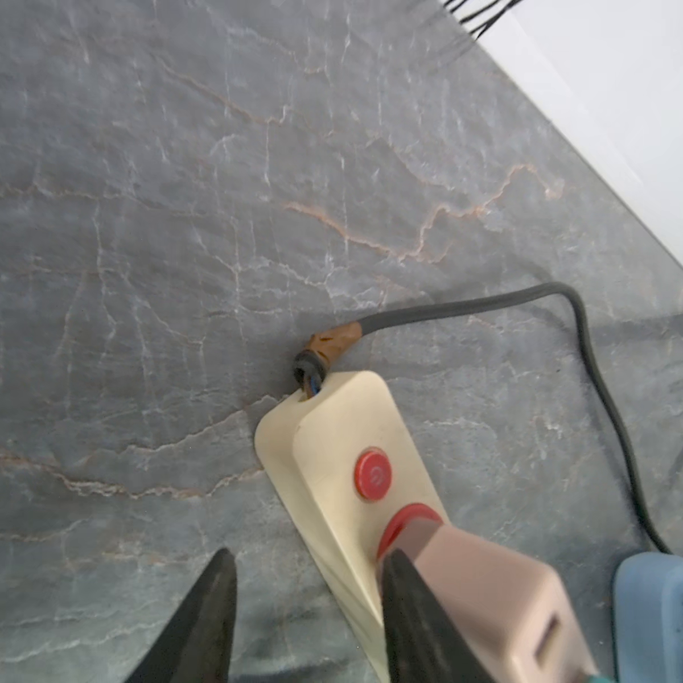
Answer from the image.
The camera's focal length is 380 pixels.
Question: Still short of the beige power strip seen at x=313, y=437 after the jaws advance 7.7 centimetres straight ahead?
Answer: No

